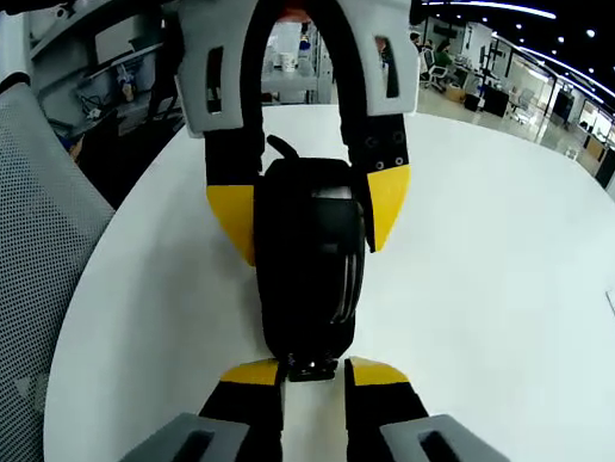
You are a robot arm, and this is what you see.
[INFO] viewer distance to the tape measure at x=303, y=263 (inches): 4
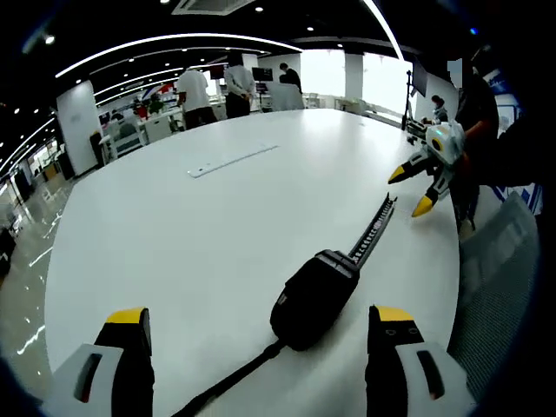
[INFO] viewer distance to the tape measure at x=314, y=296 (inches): 5
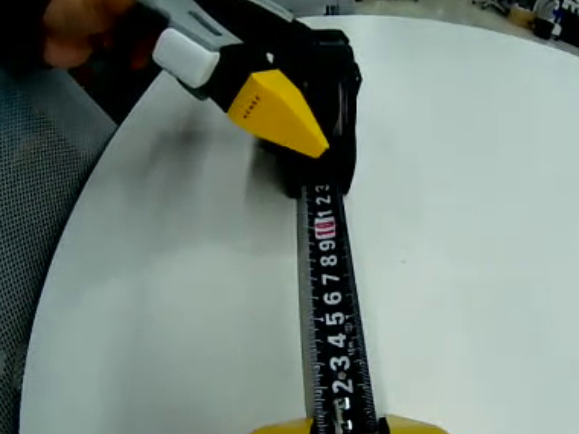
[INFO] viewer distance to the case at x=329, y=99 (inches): 6
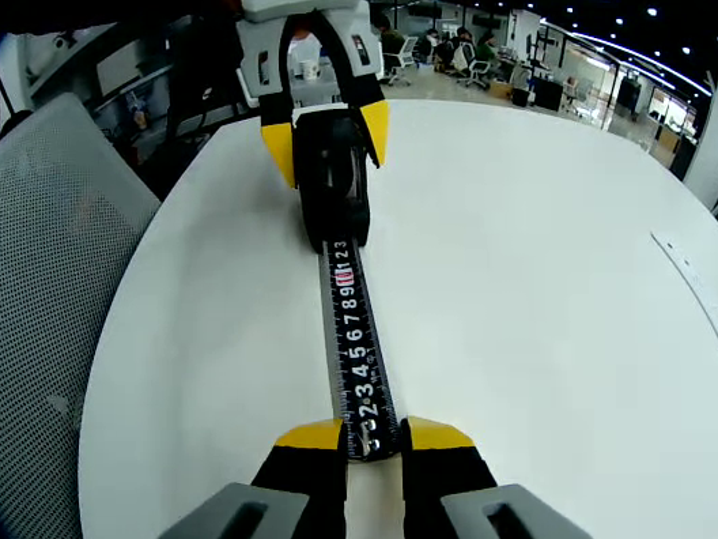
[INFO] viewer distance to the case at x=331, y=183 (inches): 7
